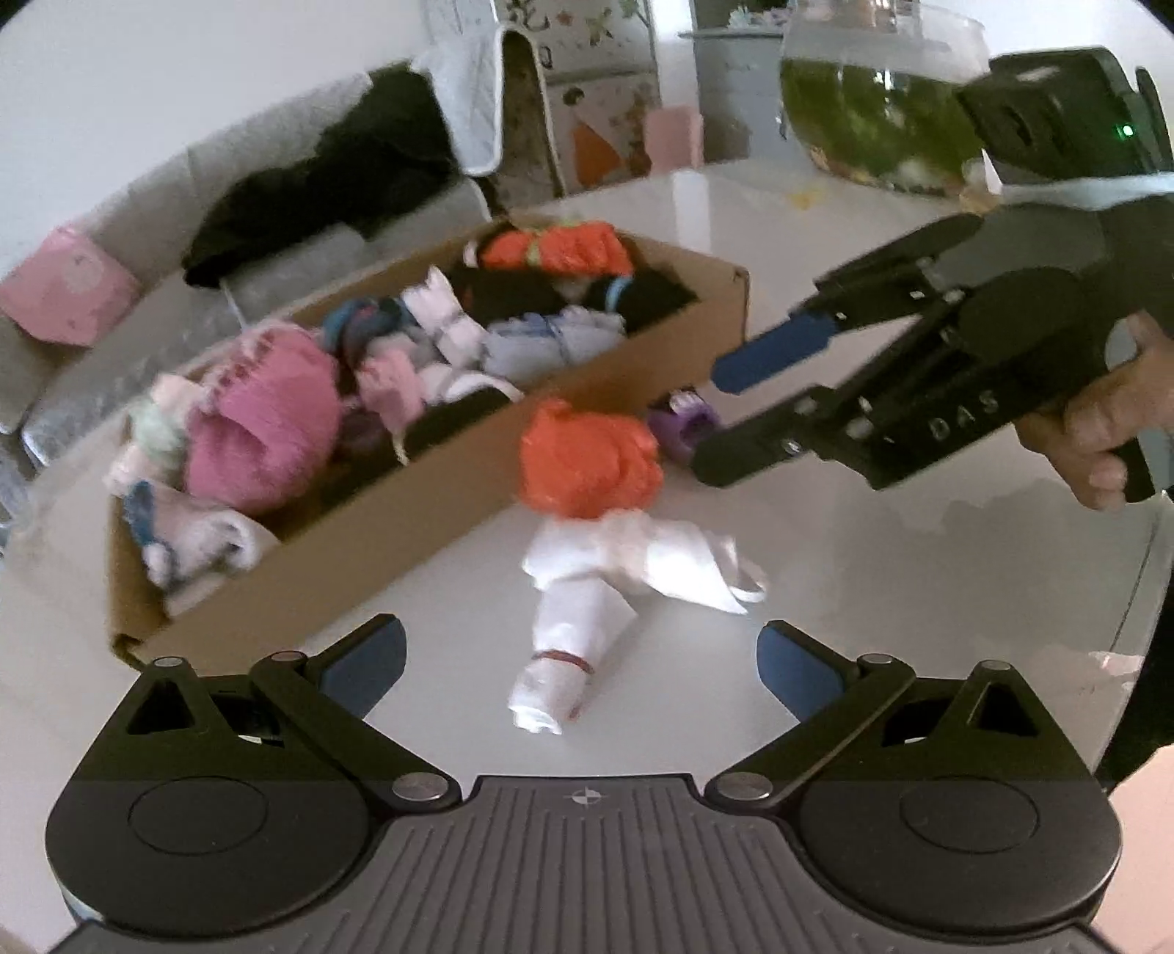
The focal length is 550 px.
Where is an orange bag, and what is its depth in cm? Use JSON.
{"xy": [588, 465], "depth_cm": 19.1}
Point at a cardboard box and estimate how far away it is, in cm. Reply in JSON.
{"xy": [328, 564], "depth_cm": 18.5}
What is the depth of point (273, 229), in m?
0.913
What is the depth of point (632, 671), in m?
0.169
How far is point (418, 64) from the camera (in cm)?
104.9
